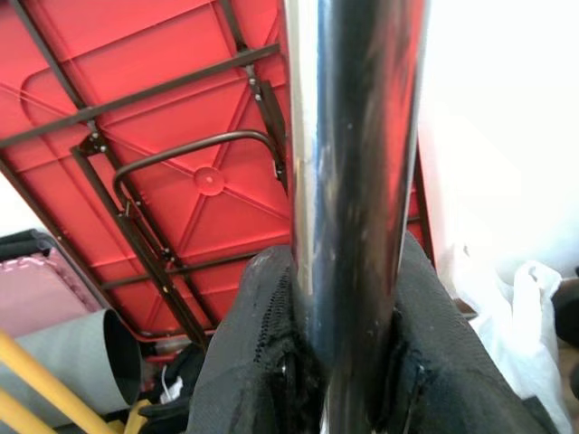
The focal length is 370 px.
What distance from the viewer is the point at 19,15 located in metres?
0.65

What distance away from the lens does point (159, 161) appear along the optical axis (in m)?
0.76

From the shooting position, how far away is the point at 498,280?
2.655ft

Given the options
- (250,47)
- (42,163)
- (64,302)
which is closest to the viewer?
(250,47)

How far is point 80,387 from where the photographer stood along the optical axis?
912 mm

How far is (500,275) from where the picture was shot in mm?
953

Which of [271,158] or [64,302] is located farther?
[64,302]

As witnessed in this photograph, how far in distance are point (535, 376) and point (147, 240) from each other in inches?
34.25

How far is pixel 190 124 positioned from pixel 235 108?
10.2 cm

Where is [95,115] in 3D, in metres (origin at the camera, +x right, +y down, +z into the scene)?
(-0.397, -0.199, 0.754)

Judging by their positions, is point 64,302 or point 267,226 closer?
point 267,226

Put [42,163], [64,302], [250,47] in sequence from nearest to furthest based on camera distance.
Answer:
[250,47], [42,163], [64,302]

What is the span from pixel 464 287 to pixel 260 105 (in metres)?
0.62

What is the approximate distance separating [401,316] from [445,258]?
97.7cm

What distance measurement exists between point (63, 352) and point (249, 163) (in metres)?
0.68

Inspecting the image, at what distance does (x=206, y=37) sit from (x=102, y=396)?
893 mm

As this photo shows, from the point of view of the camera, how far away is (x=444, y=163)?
2.697 ft

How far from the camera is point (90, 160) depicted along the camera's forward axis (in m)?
0.78

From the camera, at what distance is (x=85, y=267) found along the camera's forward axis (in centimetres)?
96.8

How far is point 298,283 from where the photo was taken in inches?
2.47

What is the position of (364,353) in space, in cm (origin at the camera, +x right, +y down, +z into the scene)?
(1.3, 2.4, 6.1)

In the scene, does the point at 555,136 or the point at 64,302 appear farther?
the point at 64,302

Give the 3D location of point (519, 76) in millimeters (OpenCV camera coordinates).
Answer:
(452, -265, 717)
